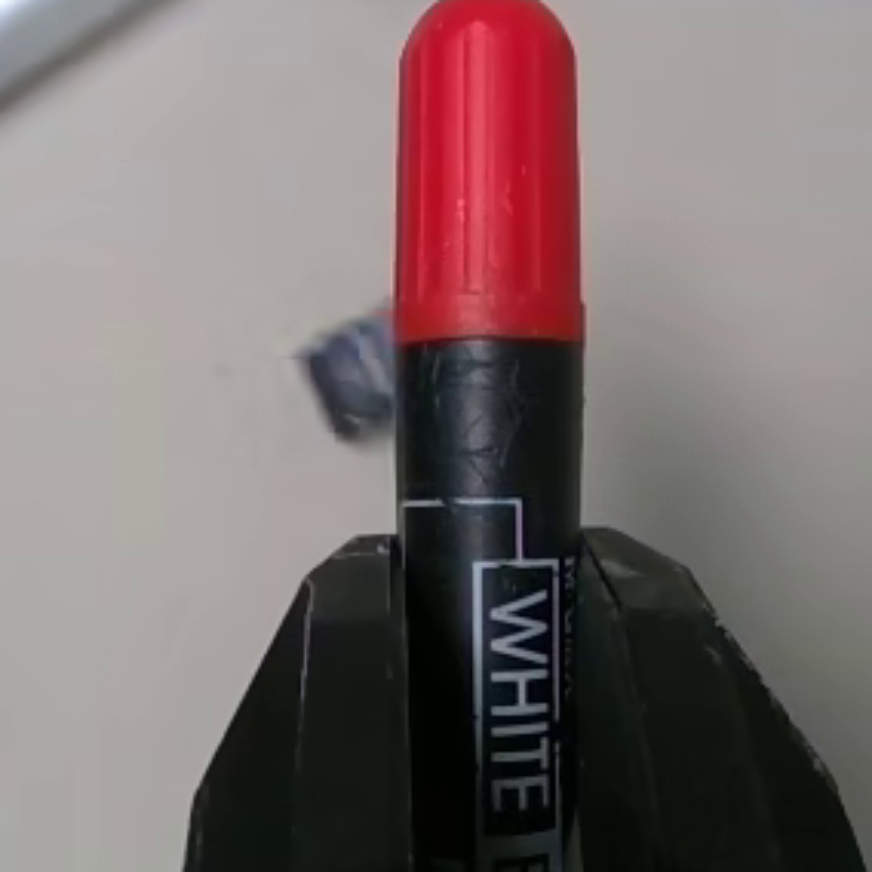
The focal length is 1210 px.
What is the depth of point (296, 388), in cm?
21.9
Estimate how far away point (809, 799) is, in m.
0.083
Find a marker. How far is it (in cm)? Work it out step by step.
Location: (492, 170)
Edges: (400, 535), (578, 535)
Span in the image = 578 - 400 = 178 px
Real span ≈ 1.6 cm
Distance from the camera = focal length * real span / span in the image = 1210 * 1.6 / 178 = 10.9 cm
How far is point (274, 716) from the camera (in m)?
0.094
